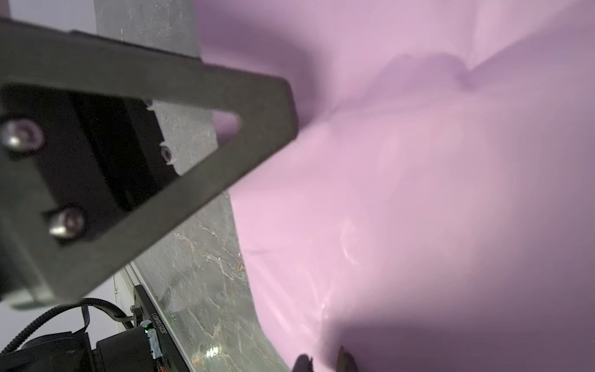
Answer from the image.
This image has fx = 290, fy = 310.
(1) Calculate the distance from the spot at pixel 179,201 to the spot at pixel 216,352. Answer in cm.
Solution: Around 22 centimeters.
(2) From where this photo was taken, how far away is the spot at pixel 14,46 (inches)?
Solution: Its depth is about 3 inches.
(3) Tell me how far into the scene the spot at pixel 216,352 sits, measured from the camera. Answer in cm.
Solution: Somewhere near 25 centimeters.
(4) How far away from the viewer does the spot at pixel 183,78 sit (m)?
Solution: The spot at pixel 183,78 sits about 0.07 meters away.
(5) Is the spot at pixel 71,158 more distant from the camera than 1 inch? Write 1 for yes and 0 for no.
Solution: 1
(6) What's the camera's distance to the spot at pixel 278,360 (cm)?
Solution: Around 17 centimeters.
